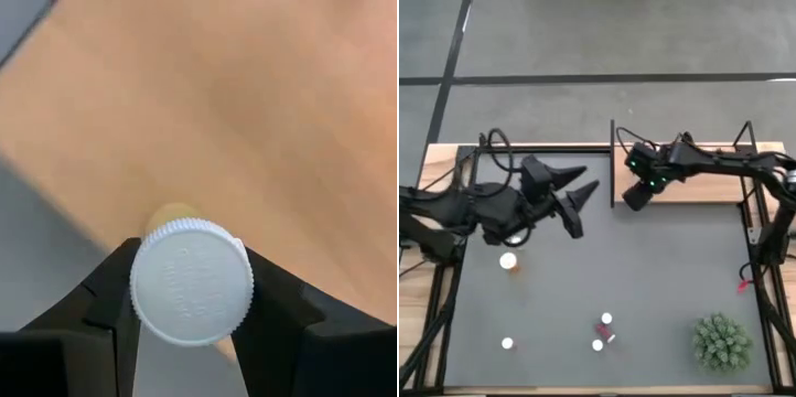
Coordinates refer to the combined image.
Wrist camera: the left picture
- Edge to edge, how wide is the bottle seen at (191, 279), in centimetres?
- 2.6 cm
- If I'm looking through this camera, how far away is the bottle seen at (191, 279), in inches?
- 2.8 in
